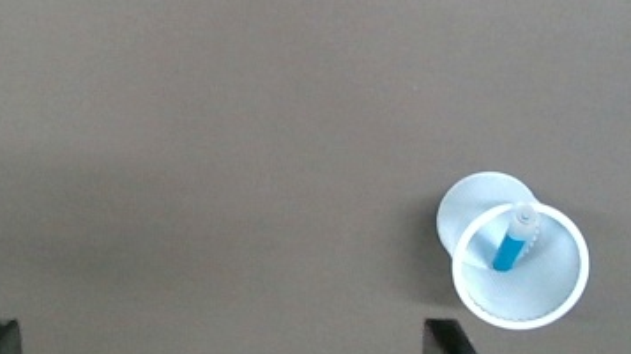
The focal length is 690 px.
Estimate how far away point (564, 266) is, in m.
0.48
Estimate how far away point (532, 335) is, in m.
0.57
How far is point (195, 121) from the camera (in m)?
0.56
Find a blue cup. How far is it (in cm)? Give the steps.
Location: (557, 294)
Edge pixels: (441, 205), (573, 306)
Apparent size = sqrt((573 - 441)^2 + (306 - 205)^2) = 166 px
Actual size ≈ 12.2 cm
Distance = focal length * actual size / apparent size = 690 * 12.2 / 166 = 50.7 cm
